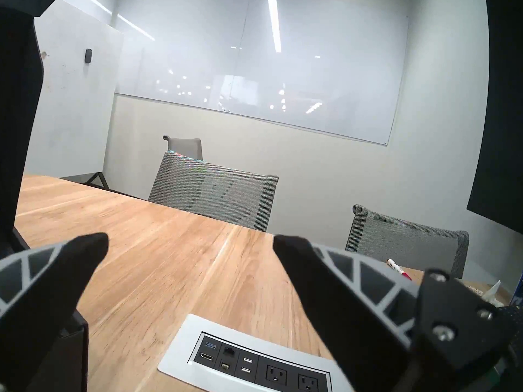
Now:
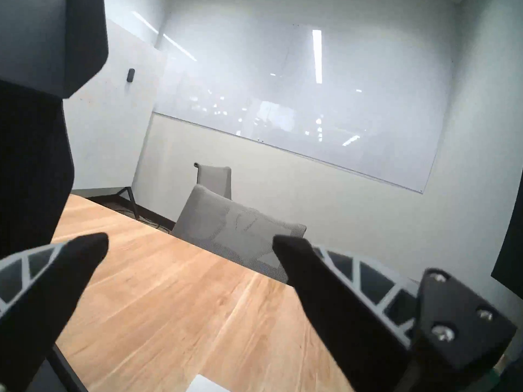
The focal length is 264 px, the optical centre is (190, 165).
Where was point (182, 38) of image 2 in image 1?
[138, 16]
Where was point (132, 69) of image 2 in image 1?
[89, 50]
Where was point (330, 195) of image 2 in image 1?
[298, 157]
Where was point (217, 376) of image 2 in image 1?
[208, 314]
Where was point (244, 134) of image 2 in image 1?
[209, 106]
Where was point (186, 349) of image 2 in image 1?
[175, 293]
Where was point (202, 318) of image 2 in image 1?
[187, 266]
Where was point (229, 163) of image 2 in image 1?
[198, 134]
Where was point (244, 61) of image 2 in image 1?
[203, 33]
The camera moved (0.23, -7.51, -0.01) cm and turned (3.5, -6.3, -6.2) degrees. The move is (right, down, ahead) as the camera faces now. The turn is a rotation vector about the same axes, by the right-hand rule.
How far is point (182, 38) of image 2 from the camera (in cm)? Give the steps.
Same point in image 1: (138, 16)
Lens distortion: small
Corrected for the turn = (138, 16) rotated by (-3.5, 6.3, 6.2) degrees = (183, 35)
Parallax in y = 35 − 38 = -3 px, too small to triangulate
Depth ≈ 295.5 cm
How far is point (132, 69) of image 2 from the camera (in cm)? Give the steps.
Same point in image 1: (89, 50)
Lens distortion: small
Corrected for the turn = (89, 50) rotated by (-3.5, 6.3, 6.2) degrees = (134, 64)
Parallax in y = 64 − 69 = -5 px, too small to triangulate
Depth ≈ 242.6 cm
